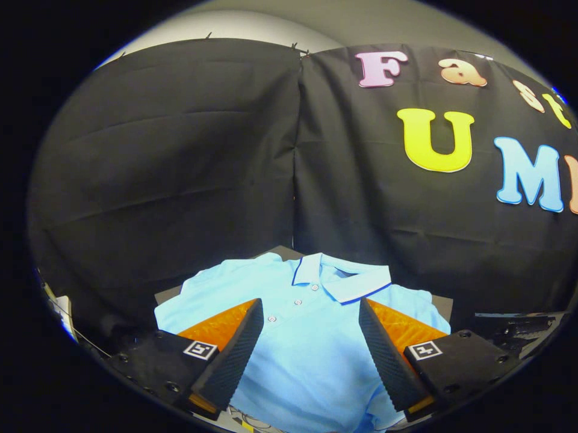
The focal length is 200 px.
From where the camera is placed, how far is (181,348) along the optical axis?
59 millimetres

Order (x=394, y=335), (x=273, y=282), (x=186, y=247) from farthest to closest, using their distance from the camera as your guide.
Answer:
(x=186, y=247)
(x=273, y=282)
(x=394, y=335)

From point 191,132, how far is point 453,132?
1023 millimetres

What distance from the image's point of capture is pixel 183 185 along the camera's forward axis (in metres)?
0.686

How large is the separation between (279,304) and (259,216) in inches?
26.95

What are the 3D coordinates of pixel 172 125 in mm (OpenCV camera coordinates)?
(-466, -400, 584)

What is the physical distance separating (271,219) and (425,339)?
89.0 cm

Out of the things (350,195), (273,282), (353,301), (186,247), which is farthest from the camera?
(350,195)

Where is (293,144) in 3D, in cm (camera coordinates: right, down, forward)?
(1.2, -40.9, 91.1)

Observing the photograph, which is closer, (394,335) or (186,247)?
(394,335)

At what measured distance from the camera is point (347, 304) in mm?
222

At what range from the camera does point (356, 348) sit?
0.150m

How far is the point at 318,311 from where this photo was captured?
217mm

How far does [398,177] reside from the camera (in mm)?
705

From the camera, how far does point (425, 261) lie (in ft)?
2.145

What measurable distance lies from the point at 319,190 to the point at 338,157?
205 millimetres

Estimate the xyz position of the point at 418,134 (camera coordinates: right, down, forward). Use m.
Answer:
(0.509, -0.398, 0.608)

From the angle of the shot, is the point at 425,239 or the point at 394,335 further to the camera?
the point at 425,239

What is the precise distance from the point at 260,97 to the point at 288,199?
0.600 meters

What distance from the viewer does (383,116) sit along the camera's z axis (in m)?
0.688

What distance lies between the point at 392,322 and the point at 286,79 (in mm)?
1134

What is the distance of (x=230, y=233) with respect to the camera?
83.6 centimetres

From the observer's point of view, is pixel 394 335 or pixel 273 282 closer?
pixel 394 335
